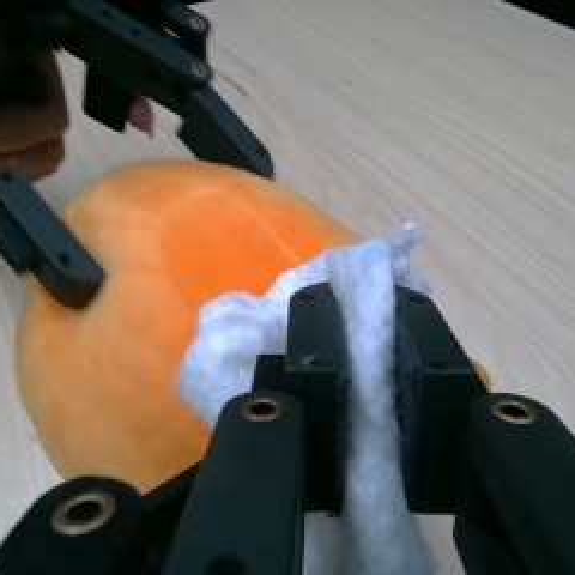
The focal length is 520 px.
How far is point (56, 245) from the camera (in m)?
0.131
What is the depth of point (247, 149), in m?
0.175
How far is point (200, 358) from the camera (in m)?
0.090
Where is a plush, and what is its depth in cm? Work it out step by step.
Position in the image: (192, 231)
Opposite edges: (49, 451), (245, 173)
Span in pixels = sqrt((245 - 49)^2 + (451 - 173)^2) = 340 px
Physical span: about 8.6 cm
Distance from the camera = focal length * physical span / span in pixels = 520 * 8.6 / 340 = 13.2 cm
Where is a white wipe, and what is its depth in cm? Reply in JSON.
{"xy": [370, 542], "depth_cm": 7.5}
